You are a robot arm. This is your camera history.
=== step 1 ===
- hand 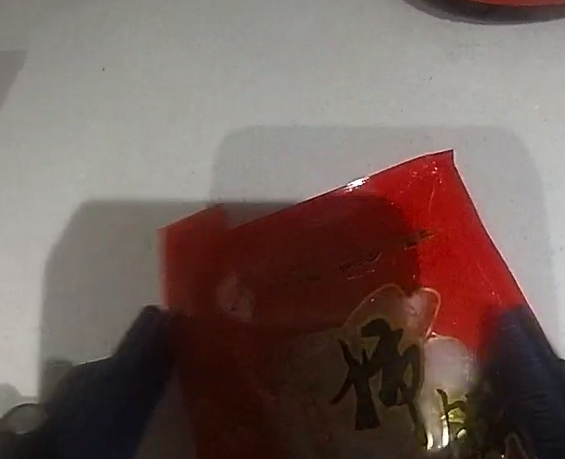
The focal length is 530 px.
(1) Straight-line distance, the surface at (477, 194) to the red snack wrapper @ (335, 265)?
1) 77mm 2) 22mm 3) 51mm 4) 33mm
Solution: 3)
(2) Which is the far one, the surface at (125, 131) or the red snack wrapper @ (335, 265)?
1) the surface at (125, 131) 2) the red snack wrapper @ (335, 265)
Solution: 1)
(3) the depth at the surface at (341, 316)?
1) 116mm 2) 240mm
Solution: 1)
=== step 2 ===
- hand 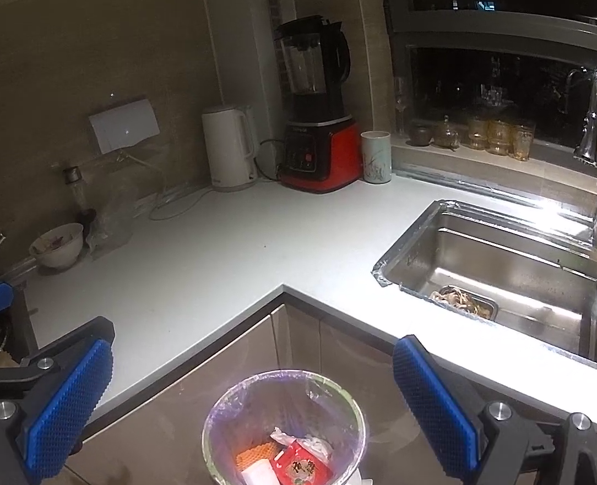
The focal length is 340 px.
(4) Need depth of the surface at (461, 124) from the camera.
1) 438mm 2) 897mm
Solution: 2)
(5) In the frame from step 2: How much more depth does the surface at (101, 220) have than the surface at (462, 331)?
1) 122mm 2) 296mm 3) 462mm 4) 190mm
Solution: 2)
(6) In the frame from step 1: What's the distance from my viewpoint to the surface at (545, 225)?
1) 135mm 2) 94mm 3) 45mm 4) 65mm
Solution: 1)
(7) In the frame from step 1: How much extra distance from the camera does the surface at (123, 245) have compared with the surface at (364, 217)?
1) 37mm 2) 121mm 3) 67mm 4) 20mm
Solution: 4)
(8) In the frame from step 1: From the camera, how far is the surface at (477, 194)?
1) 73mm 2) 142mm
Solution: 2)
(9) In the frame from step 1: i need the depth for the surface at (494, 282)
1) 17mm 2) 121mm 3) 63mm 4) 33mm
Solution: 2)
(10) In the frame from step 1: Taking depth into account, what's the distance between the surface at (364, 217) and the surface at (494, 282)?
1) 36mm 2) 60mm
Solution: 1)
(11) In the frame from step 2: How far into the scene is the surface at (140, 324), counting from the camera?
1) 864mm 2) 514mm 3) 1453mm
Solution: 2)
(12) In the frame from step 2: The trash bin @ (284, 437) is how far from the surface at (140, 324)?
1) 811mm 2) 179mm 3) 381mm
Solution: 3)
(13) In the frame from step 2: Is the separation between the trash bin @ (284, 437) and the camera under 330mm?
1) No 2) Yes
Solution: 1)
